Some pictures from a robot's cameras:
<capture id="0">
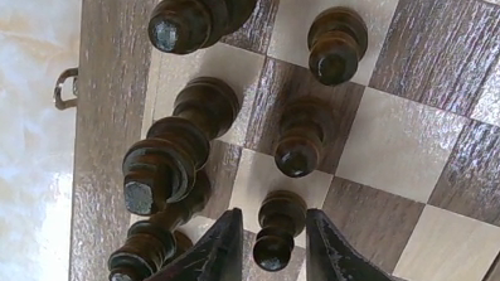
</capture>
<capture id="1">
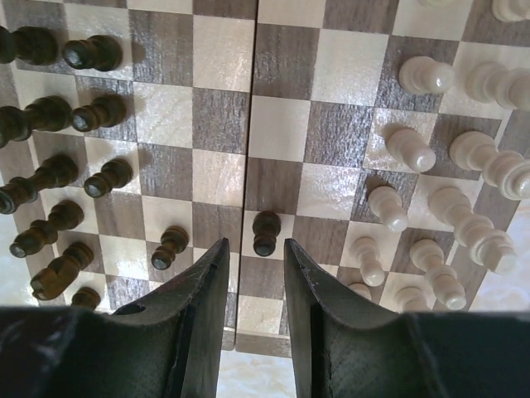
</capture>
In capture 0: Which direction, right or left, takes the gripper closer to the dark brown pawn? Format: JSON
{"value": "right"}

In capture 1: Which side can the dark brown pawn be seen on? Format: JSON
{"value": "left"}

